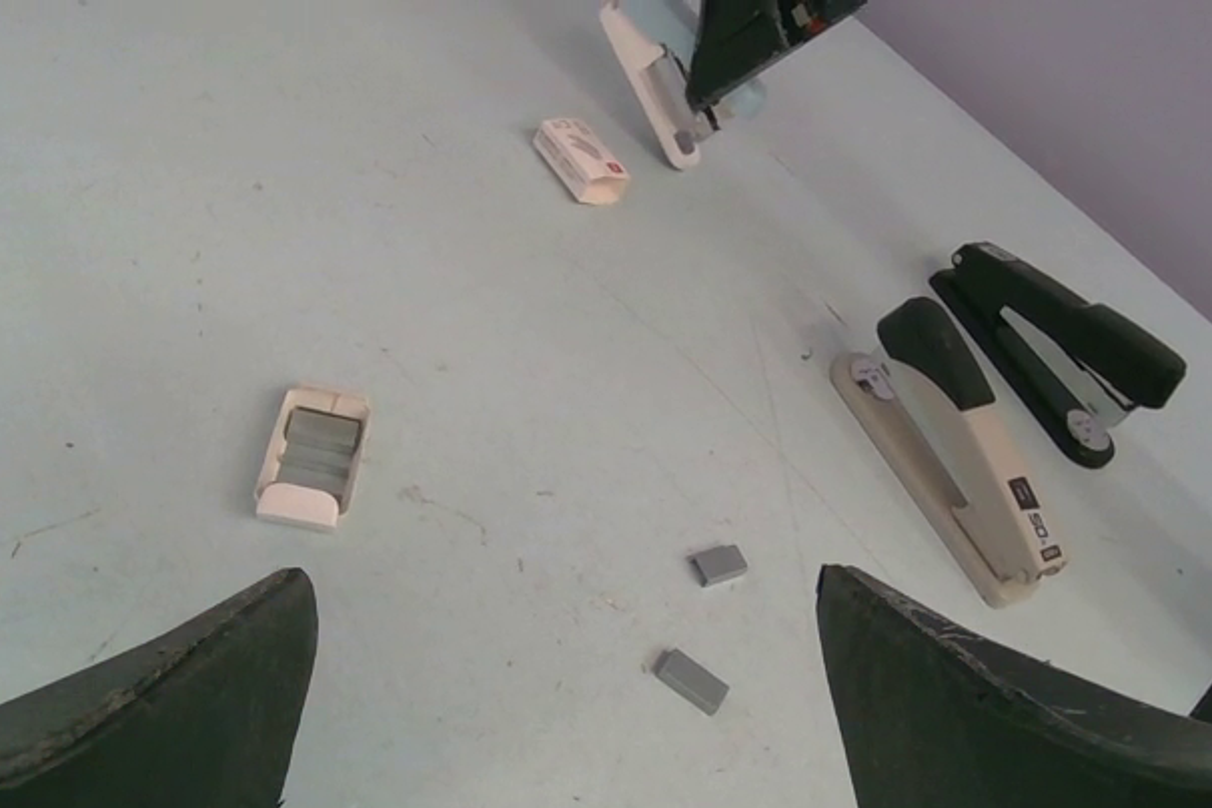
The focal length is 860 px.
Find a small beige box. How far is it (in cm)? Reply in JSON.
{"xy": [573, 151], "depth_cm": 47.7}
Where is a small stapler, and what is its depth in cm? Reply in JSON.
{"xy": [1086, 365], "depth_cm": 47.5}
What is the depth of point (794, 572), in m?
0.382
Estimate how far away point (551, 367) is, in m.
0.407
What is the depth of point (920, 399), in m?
0.420
